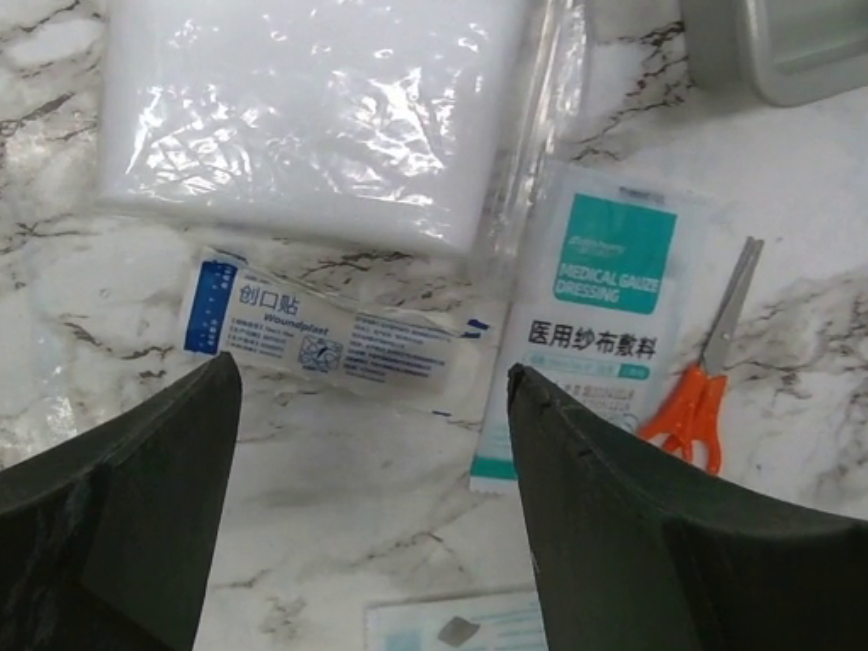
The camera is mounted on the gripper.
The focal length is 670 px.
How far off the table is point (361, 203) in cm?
2.3 cm
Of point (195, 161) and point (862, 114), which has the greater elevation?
point (195, 161)
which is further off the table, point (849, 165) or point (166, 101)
point (166, 101)
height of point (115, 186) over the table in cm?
1.7 cm
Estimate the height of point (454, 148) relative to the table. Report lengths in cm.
2.3 cm
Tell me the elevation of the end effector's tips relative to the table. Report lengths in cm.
4.5 cm
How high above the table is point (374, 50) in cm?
2.3 cm
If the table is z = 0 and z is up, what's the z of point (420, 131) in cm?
2.3 cm
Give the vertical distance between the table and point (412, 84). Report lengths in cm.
2.3 cm
